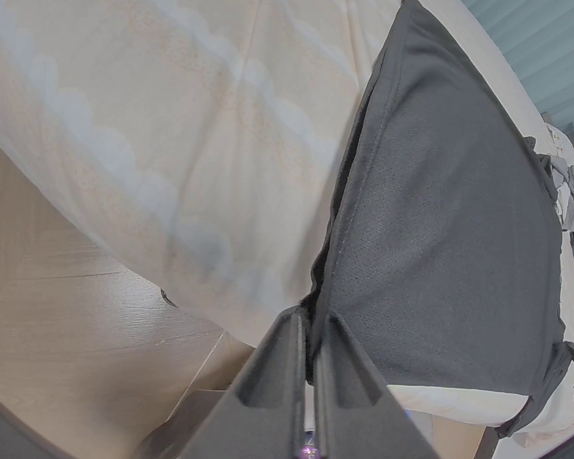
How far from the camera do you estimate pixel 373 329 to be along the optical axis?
130mm

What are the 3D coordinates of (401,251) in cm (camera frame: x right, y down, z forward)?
(6.9, 1.5, 14.2)

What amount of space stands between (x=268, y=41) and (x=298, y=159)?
0.253ft

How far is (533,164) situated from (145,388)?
0.843 meters

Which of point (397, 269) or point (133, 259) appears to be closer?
point (133, 259)

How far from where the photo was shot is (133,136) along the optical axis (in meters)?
0.089

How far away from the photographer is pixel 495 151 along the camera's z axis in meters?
0.232

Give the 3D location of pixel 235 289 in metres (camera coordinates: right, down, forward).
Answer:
(-0.023, 0.028, 0.113)

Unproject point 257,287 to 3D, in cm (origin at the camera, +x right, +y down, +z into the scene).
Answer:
(-1.3, 2.6, 11.1)

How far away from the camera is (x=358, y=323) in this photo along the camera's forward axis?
12.6 cm

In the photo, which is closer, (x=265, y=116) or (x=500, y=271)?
(x=265, y=116)

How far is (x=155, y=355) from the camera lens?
437mm

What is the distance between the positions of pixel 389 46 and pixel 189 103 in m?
0.193

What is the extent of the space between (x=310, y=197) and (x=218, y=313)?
3.01 inches

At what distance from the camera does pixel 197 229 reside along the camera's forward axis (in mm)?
100

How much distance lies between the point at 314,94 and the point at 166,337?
1.651ft

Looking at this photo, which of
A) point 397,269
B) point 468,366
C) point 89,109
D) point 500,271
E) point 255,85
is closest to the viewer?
point 89,109

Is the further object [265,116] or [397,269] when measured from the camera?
[397,269]

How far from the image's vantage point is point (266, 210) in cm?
10.9

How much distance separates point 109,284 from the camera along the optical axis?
41.9 cm

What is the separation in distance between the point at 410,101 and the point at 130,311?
0.546m

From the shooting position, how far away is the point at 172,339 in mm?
455

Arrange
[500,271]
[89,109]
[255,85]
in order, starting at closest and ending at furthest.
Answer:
1. [89,109]
2. [255,85]
3. [500,271]
